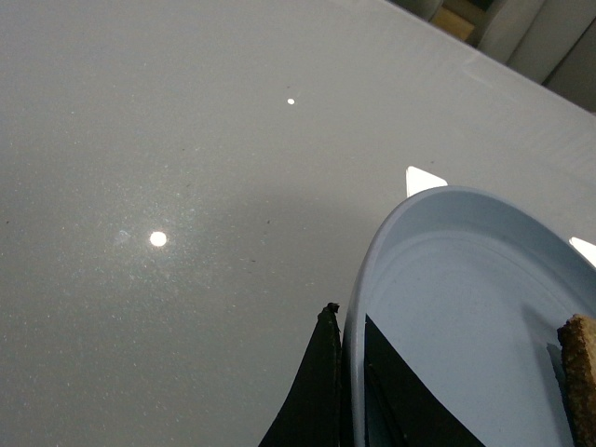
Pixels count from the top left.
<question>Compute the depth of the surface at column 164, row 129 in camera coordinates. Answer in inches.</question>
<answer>About 9 inches</answer>
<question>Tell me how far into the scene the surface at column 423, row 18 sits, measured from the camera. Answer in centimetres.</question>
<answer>About 56 centimetres</answer>
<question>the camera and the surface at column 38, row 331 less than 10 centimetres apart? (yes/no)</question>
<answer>No</answer>
